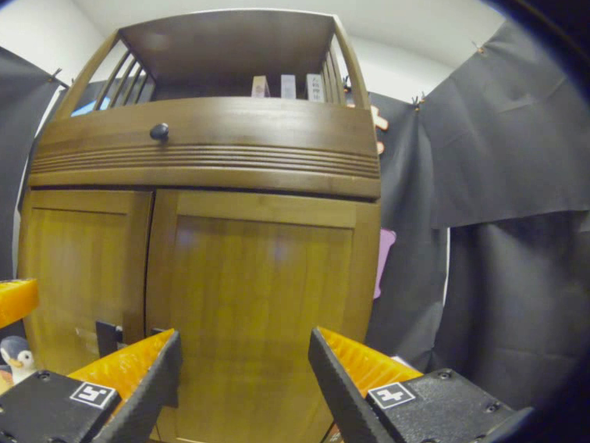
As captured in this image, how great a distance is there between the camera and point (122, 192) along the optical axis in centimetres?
28.2

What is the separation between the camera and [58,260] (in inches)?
9.73

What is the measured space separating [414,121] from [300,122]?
3.811 feet

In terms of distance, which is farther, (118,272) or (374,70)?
(374,70)

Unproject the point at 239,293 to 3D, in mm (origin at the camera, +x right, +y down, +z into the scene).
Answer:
(-67, 102, 295)

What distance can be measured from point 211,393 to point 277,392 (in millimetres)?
100

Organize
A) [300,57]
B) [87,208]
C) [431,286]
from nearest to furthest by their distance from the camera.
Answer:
1. [87,208]
2. [300,57]
3. [431,286]

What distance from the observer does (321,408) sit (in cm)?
28.5

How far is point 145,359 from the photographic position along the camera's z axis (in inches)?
3.51

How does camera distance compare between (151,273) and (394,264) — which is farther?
(394,264)

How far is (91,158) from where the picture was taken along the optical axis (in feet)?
0.912

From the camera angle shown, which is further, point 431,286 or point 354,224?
point 431,286

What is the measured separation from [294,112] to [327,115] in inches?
1.93

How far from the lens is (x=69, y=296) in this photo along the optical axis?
0.245 m

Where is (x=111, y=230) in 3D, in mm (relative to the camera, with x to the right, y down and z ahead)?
(-249, 12, 275)

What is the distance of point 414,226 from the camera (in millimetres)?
1037

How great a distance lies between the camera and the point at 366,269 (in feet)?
1.033

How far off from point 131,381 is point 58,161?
0.426m

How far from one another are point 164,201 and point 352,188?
24.7cm

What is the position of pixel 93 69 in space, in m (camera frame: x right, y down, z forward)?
(-0.529, -0.517, 0.404)

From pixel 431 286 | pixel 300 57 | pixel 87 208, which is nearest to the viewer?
pixel 87 208

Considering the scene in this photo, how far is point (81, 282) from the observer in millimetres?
254

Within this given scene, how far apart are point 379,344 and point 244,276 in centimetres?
93.3
